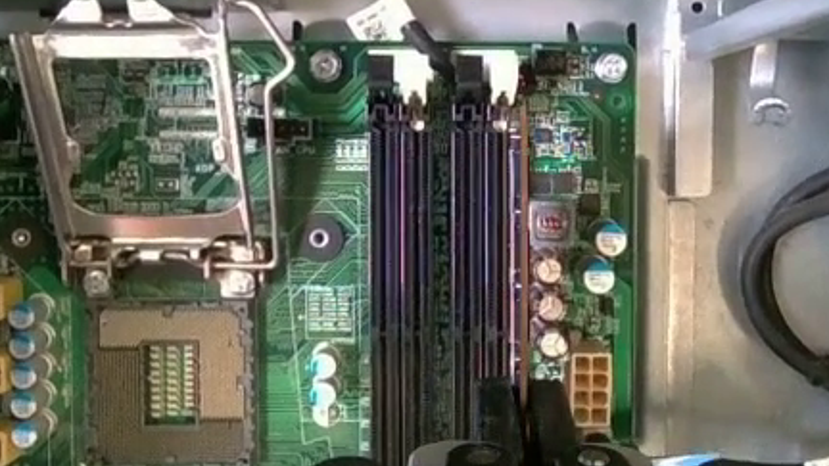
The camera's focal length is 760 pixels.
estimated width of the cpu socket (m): 0.04
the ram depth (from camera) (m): 0.18
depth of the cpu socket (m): 0.19
